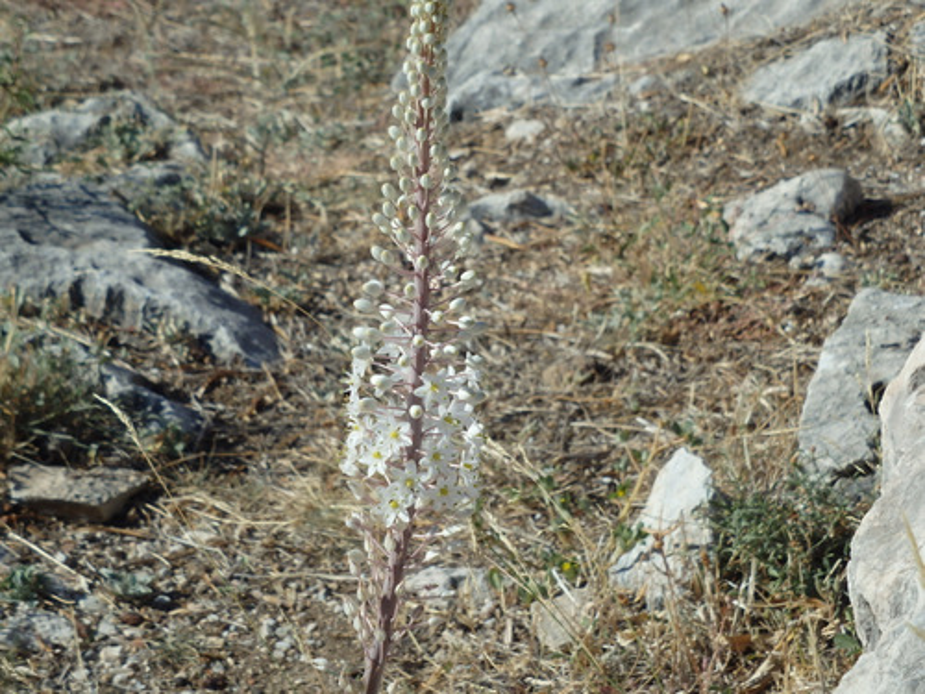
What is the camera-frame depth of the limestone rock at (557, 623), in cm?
319.7
